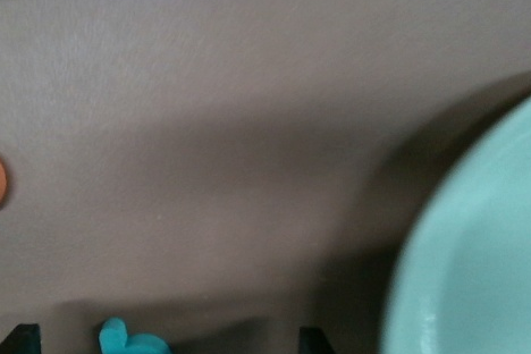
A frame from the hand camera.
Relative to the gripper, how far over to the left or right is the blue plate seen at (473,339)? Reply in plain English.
It comes to 11.0 cm to the right.
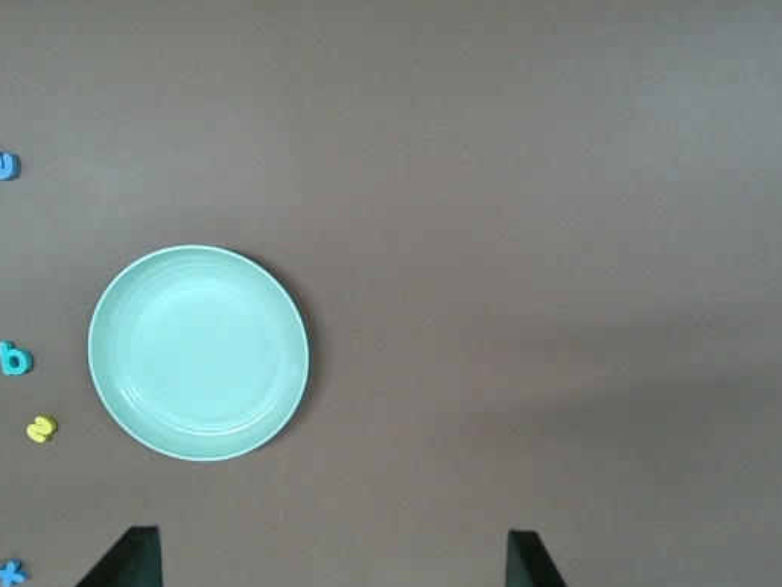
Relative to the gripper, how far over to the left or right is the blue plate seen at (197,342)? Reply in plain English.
It comes to 15.4 cm to the left.
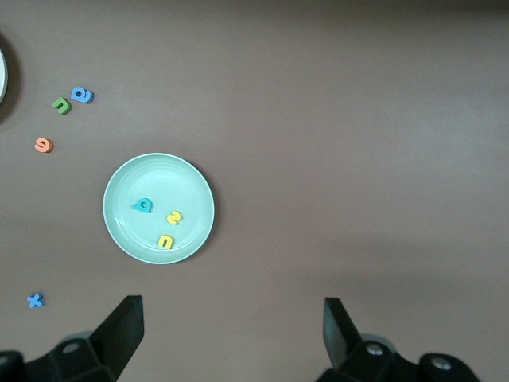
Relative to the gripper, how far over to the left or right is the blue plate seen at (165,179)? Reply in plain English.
It comes to 15.1 cm to the left.
